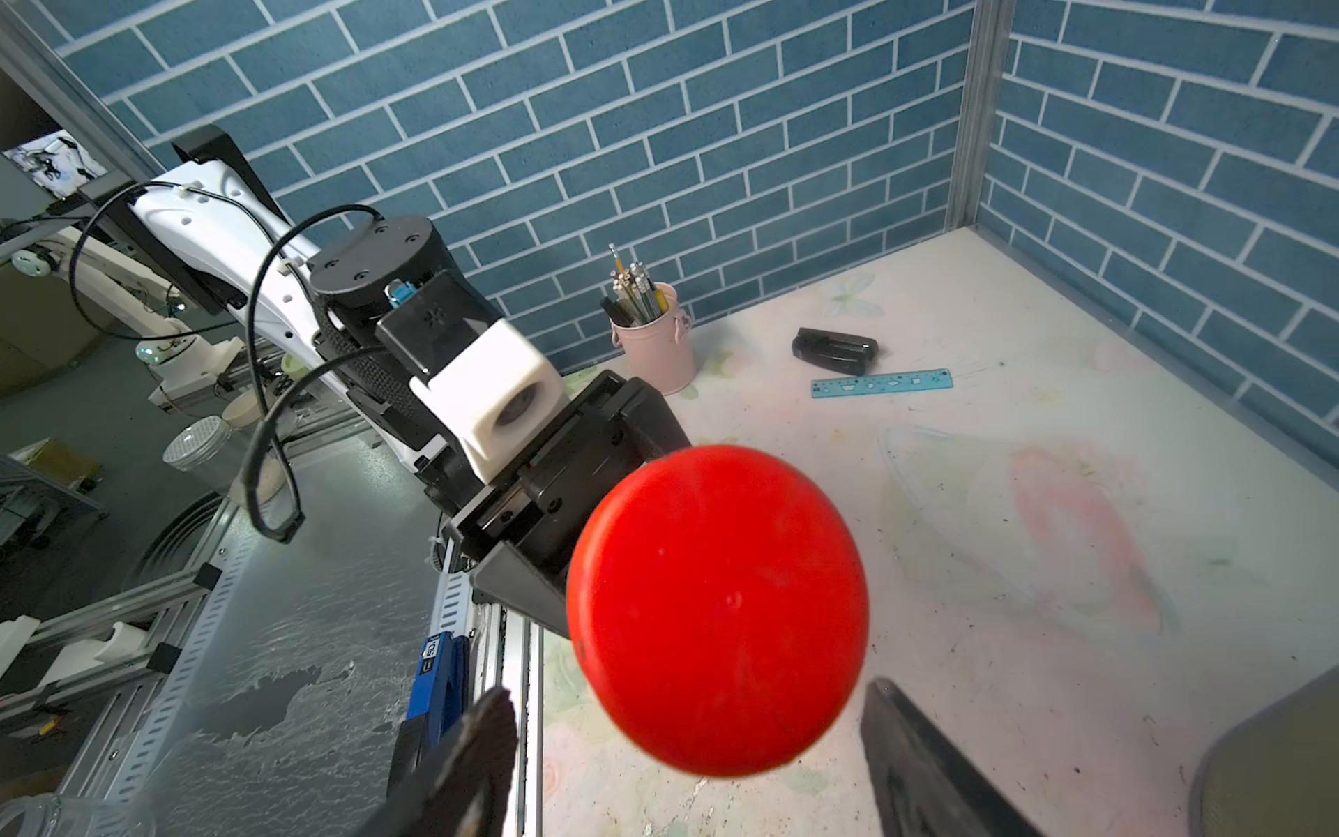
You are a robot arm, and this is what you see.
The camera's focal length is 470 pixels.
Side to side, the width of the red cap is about 62 millimeters.
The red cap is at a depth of 96 millimeters.
